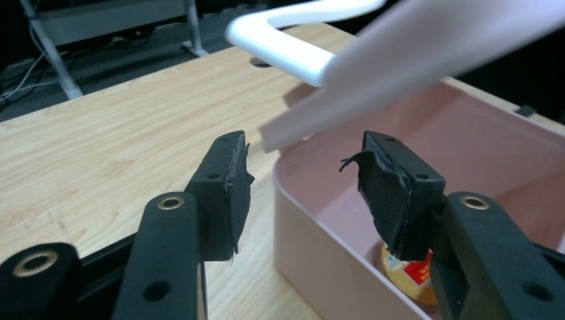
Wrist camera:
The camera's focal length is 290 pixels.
[request] What depth does the camera see the spot at pixel (321,188) at? No need to be exact.
[reply] 288 millimeters
[request] Tell me the distance from the viewpoint to the spot at pixel (249,168). No need to be exact.
[reply] 364 millimeters
[request] Estimate the camera's range to the box wall located at (319,240). No need to be exact.
[reply] 181 millimeters
